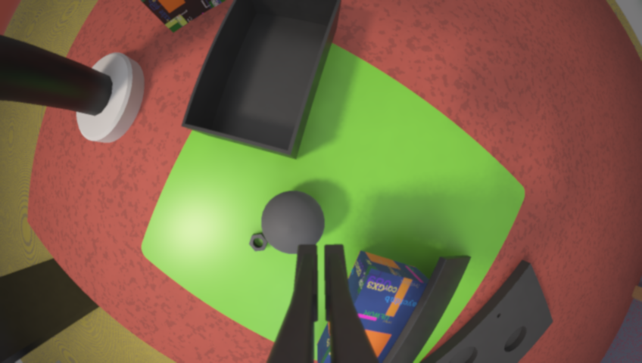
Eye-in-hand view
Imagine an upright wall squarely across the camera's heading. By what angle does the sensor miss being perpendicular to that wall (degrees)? 2
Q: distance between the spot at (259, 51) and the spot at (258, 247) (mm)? 156
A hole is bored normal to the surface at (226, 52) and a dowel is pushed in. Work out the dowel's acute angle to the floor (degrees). 0
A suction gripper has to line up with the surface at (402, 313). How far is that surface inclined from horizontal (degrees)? 0
